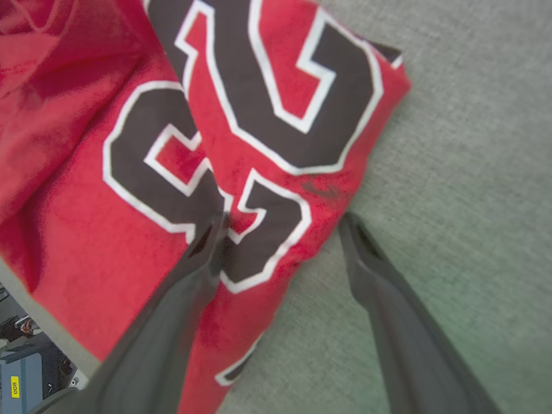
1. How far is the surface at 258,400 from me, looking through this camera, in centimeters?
roughly 11.7 cm
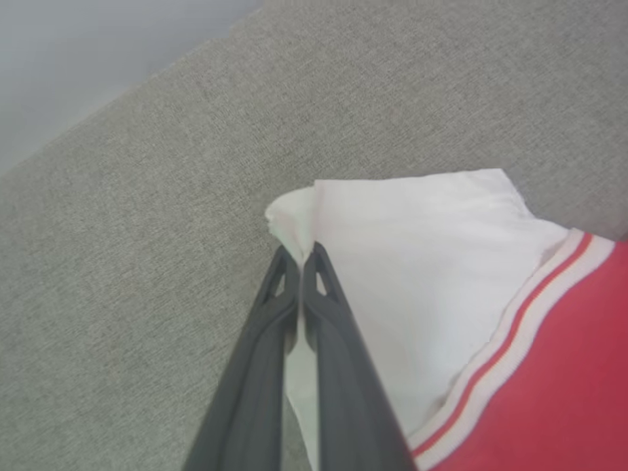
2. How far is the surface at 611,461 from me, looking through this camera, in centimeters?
roughly 13.5 cm
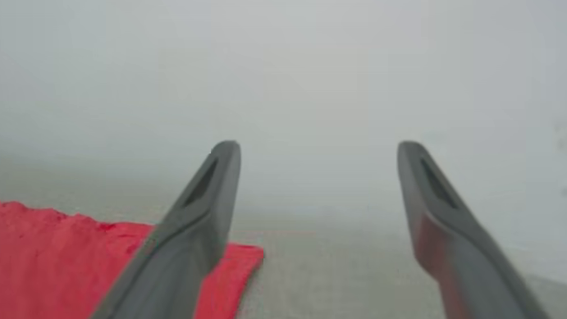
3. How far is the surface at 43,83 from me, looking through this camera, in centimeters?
roughly 69.3 cm
